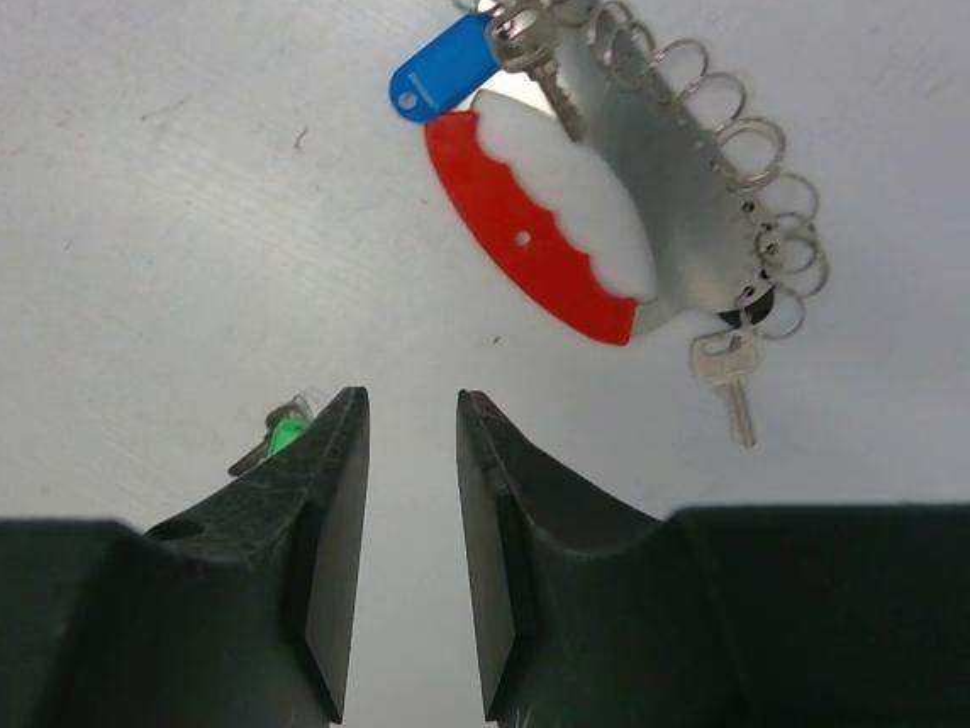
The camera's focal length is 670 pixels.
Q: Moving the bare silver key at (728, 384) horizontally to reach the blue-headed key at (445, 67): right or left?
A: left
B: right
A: A
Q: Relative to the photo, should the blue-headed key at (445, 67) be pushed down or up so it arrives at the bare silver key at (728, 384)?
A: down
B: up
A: A
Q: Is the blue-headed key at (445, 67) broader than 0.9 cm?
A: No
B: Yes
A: B
